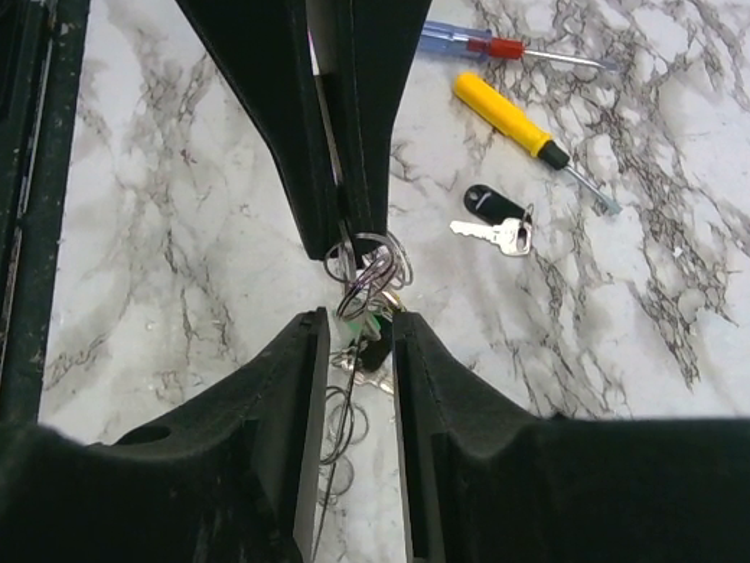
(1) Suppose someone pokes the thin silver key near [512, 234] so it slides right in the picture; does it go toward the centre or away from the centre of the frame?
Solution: away from the centre
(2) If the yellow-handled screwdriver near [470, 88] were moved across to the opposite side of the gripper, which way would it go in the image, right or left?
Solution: left
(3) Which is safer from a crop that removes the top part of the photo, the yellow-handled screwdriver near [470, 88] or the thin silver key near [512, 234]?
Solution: the thin silver key
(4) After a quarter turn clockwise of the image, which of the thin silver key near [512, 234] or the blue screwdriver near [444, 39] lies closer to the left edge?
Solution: the thin silver key
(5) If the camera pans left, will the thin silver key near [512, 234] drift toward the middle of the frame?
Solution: no
